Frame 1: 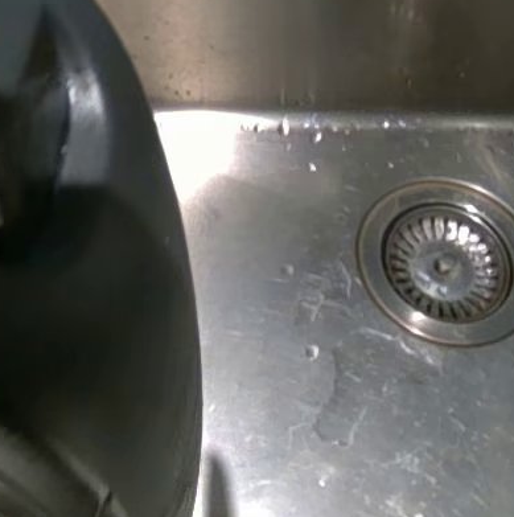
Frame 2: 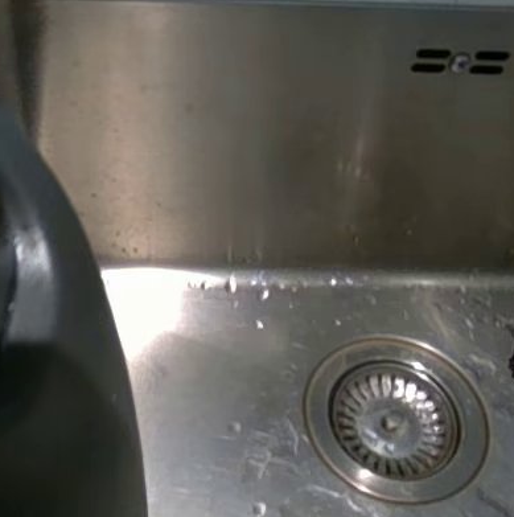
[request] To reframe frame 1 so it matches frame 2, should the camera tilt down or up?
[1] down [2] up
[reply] 2
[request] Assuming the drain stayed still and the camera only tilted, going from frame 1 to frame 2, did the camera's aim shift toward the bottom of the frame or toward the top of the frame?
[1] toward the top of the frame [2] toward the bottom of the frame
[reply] 1
